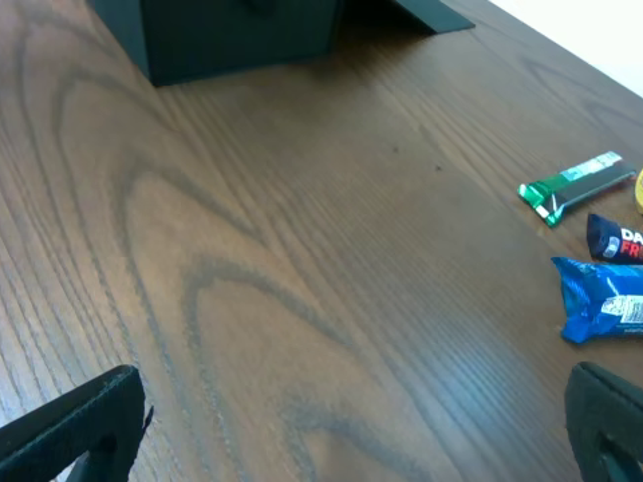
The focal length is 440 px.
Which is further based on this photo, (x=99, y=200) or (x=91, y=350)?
(x=99, y=200)

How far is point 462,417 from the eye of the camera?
22.0cm

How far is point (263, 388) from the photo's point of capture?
0.21m

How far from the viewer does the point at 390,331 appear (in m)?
0.24

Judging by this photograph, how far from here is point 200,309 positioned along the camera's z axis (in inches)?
9.24

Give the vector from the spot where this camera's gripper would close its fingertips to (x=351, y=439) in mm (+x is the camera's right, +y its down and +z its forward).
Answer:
(9, 60, 110)

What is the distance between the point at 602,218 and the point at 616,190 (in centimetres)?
8.4

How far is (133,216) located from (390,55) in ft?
1.03

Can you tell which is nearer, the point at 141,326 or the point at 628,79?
the point at 141,326

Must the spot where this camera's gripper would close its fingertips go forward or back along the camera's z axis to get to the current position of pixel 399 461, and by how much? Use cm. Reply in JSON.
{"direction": "forward", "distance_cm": 10.7}

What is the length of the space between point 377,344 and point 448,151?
196 millimetres

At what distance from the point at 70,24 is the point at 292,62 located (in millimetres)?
189

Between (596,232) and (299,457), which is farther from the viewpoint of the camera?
(596,232)

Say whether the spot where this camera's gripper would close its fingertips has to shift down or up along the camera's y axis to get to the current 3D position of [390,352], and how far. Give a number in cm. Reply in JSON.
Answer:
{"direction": "down", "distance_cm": 2.7}

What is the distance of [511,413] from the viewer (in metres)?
0.23

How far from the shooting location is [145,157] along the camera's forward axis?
0.30m

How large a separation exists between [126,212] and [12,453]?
22.1cm

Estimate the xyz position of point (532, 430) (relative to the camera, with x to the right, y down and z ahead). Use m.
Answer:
(0.111, 0.100, 0.221)

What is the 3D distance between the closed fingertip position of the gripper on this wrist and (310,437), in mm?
123

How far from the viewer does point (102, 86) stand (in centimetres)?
33.6

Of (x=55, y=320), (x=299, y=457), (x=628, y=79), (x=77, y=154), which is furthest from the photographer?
(x=628, y=79)

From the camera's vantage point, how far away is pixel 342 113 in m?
0.37

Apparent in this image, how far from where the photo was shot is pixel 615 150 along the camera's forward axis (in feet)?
1.36

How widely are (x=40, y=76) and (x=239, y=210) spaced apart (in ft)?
0.63

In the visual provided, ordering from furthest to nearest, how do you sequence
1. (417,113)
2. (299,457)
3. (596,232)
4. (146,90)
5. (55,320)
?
(417,113) → (146,90) → (596,232) → (55,320) → (299,457)

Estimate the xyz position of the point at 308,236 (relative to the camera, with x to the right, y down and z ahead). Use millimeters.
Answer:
(-8, -3, 278)

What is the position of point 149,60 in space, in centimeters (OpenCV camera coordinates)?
(-12.9, -13.5, 33.2)
